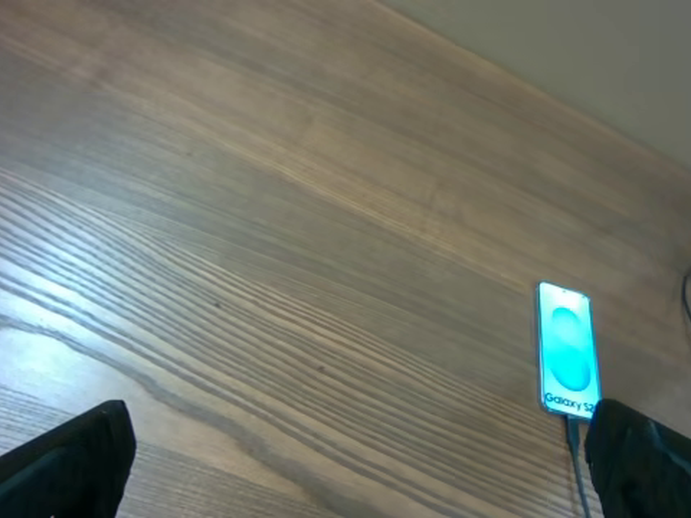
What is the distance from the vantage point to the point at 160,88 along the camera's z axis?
1.610ft

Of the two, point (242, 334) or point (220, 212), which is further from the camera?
point (220, 212)

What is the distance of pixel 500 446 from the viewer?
0.417 metres

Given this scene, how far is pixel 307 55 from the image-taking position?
0.585m

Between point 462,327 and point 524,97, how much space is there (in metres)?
0.414

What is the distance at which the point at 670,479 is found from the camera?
6.9cm

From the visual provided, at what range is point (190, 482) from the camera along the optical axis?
336 mm

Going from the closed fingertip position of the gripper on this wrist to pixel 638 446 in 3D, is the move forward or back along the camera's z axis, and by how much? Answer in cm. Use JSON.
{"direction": "back", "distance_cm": 1.8}

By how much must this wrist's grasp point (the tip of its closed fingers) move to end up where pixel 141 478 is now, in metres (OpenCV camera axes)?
(-0.145, 0.119, 0.233)

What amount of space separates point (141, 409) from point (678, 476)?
0.354 meters

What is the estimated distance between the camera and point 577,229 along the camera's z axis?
1.925 ft

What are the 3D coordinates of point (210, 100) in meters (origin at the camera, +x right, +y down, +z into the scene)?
(-0.143, -0.170, 0.504)

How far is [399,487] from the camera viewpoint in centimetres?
37.6

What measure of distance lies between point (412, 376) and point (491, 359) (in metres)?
0.091

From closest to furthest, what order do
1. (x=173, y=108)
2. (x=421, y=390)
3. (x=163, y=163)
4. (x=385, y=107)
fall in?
(x=421, y=390) → (x=163, y=163) → (x=173, y=108) → (x=385, y=107)

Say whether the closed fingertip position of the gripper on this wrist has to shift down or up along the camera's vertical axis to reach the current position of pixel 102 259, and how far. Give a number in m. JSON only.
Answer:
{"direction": "up", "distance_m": 0.033}

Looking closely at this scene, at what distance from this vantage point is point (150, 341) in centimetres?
37.2

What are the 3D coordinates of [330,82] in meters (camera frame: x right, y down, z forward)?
(-0.018, -0.216, 0.574)

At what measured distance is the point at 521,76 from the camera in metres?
0.712

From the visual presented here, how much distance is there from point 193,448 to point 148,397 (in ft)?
0.165

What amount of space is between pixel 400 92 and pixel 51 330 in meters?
0.470

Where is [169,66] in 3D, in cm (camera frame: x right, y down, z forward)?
(-18.9, -20.7, 50.8)

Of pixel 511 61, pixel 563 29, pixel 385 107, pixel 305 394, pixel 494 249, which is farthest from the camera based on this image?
pixel 511 61

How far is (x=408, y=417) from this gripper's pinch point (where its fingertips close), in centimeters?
33.1

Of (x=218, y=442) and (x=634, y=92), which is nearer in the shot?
(x=218, y=442)

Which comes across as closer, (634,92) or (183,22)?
(183,22)

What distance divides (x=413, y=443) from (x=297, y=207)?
247mm
